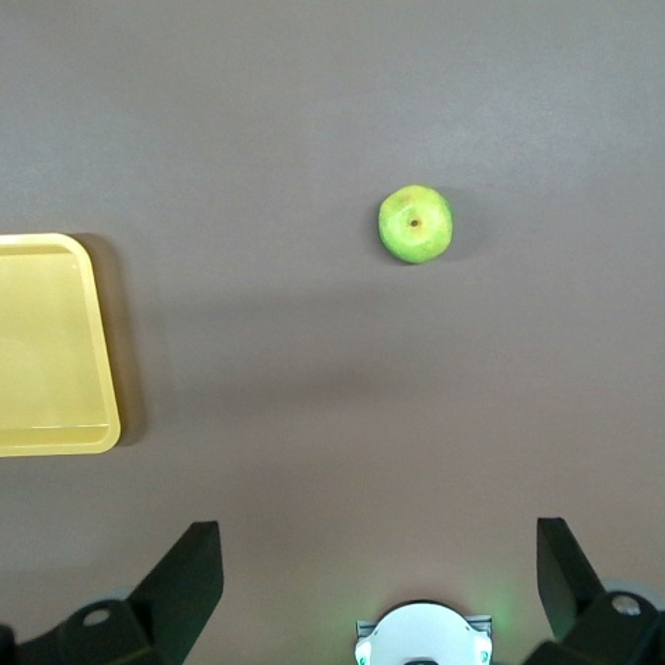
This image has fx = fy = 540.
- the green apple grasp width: 7.5 centimeters
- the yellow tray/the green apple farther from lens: the yellow tray
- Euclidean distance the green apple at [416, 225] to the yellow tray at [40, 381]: 49.9 centimeters
